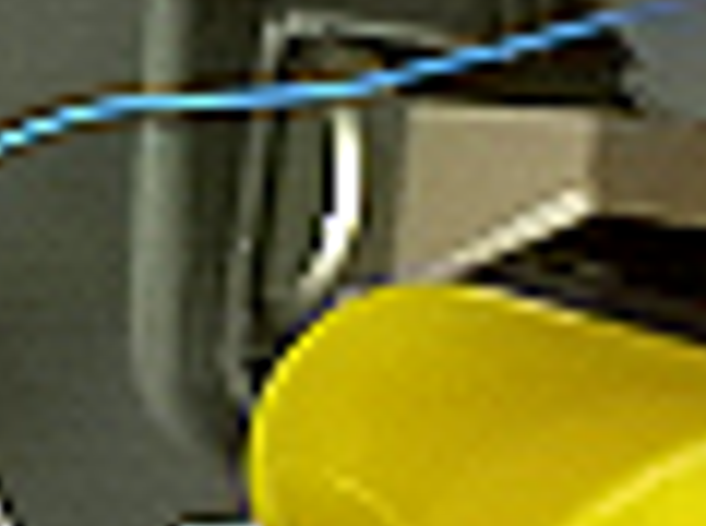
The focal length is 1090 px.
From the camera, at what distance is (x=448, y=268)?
40.4 cm

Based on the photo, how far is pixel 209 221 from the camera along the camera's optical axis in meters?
0.461

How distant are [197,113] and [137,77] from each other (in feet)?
0.104

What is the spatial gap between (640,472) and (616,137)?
0.842 ft

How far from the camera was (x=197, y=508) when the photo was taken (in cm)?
48.2

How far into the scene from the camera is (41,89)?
43.6 centimetres

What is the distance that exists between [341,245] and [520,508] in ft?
1.031

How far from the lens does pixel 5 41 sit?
428mm

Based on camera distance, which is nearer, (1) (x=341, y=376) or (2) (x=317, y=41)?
(1) (x=341, y=376)

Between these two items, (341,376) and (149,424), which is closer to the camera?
(341,376)

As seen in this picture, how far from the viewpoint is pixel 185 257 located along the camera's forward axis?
462 mm

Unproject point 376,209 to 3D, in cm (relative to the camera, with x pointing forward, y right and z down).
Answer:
(42.4, 0.8, -2.1)

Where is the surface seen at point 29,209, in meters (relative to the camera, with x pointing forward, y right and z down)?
(0.435, -0.133, -0.021)

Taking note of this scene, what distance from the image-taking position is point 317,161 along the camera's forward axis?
1.425 feet

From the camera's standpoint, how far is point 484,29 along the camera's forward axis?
0.604m

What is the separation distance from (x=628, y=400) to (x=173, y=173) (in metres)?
0.344

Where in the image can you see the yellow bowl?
[664, 508]

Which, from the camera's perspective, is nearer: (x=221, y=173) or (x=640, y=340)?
(x=640, y=340)
